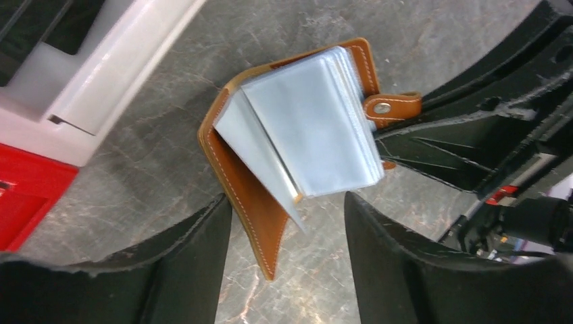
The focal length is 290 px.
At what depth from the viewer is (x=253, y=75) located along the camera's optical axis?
16.9 centimetres

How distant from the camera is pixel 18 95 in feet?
0.458

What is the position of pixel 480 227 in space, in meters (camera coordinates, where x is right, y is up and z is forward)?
(0.243, -0.084, 0.372)

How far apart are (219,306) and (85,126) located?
14.9 centimetres

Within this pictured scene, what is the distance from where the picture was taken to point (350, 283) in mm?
273

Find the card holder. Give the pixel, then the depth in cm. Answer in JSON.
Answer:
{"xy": [246, 196], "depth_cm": 15.1}

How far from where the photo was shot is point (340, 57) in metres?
0.153

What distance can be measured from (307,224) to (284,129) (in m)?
0.097

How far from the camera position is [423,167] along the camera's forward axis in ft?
0.631

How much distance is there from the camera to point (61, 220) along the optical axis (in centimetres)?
15.4

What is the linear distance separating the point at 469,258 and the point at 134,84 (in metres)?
0.146

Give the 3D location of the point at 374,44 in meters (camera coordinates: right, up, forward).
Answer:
(0.073, 0.104, 0.256)

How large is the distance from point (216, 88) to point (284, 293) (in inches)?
6.54

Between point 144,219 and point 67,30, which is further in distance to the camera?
point 144,219

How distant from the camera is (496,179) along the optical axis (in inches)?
6.63

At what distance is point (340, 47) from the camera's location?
0.155 metres

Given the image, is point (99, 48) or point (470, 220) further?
point (470, 220)

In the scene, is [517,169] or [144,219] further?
[144,219]
